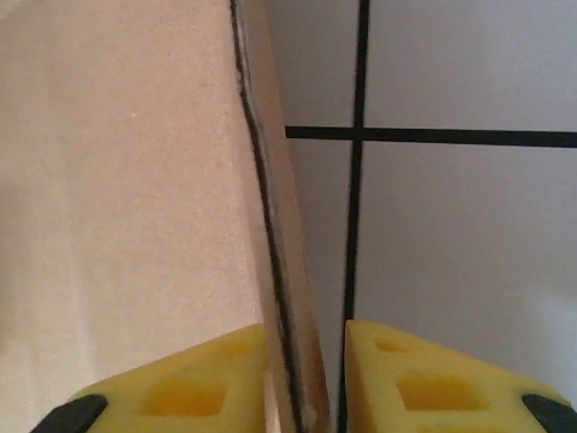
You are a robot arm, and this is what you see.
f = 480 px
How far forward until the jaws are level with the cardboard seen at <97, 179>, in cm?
11.3cm
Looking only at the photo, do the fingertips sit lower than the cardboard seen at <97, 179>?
yes
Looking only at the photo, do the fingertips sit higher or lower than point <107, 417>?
higher
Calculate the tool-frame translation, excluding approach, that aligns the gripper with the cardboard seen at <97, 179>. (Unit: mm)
90mm left, 22mm down
